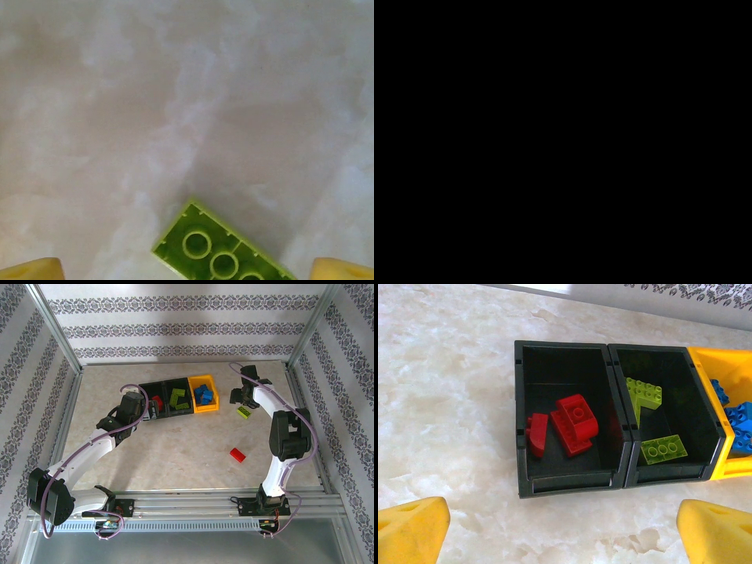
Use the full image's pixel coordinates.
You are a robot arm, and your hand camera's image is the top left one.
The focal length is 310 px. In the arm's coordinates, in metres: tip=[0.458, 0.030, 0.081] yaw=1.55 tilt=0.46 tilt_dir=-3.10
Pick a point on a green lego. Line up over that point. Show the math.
Green lego: pixel (224, 265)
Where the gripper would land: (189, 232)
Offset right in the image ≈ 0.017 m
Offset up in the image ≈ -0.017 m
Image right, in the arm's axes = (cos(yaw), sin(yaw)) = (cos(1.55), sin(1.55)) = (0.021, 1.000)
Image up, in the arm's axes = (-sin(yaw), cos(yaw)) = (-1.000, 0.021)
Move = offset right × image right + offset up × image up = 0.017 × (0.021, 1.000) + (-0.017) × (-1.000, 0.021) = (0.017, 0.017) m
Goal = tip + move = (0.458, 0.030) + (0.017, 0.017) = (0.475, 0.047) m
Length of the move = √(0.017² + 0.017²) = 0.024 m
Lined up before the move (within 0.02 m)? 0.024 ≥ 0.02, so no
